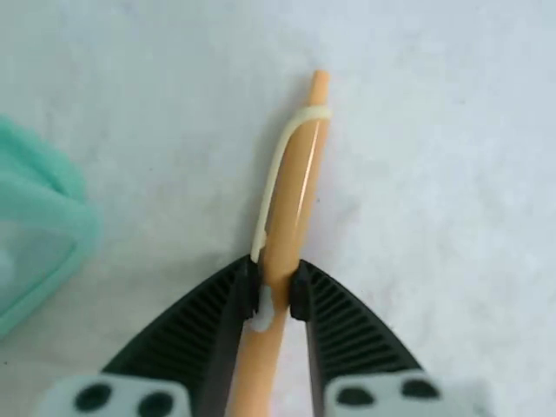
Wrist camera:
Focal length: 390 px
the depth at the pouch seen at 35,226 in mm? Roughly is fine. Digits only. 125
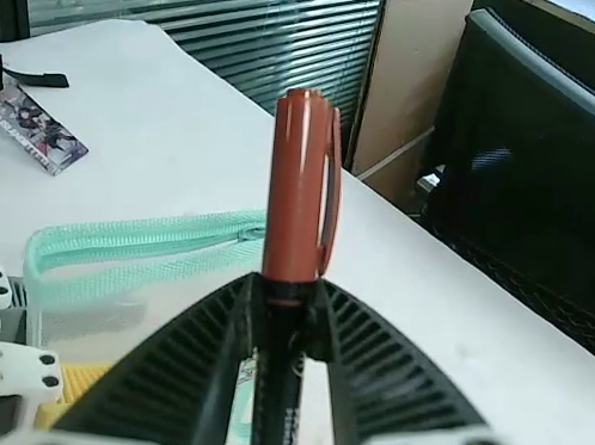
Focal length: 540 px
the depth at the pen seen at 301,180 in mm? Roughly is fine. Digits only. 127
